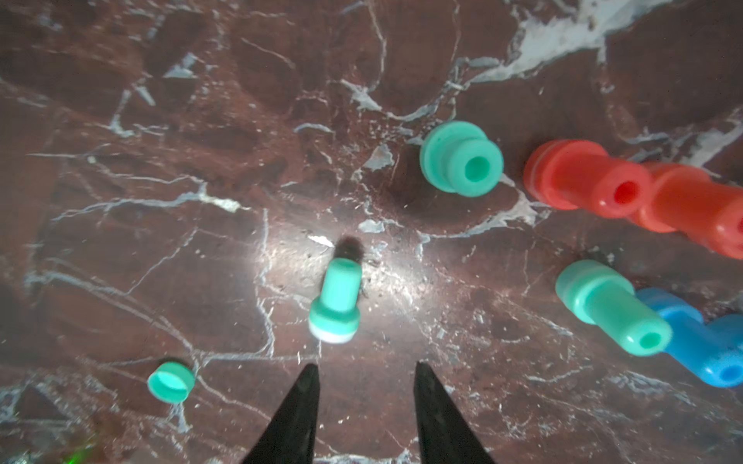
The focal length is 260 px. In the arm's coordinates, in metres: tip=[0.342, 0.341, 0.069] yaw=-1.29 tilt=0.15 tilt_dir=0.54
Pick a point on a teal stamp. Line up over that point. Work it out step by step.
Teal stamp: pixel (334, 299)
Spot straight below the gripper: (371, 293)
Offset right in the image ≈ -0.018 m
Offset up in the image ≈ 0.007 m, ignoring height (the point only appears below the landing spot because of the viewpoint)
Image right, in the arm's axes = (cos(yaw), sin(yaw)) = (cos(-1.29), sin(-1.29)) = (0.277, -0.961)
Image up, in the arm's axes = (-sin(yaw), cos(yaw)) = (0.961, 0.277)
Move = offset right · image right + offset up · image up = -0.018 · (0.277, -0.961) + 0.007 · (0.961, 0.277) = (0.002, 0.019) m
Goal = tip + move = (0.342, 0.341) + (0.002, 0.019) = (0.344, 0.360) m
Distance to move = √(0.002² + 0.019²) = 0.019 m
Already lined up (within 0.02 m)? 0.019 < 0.02, so yes
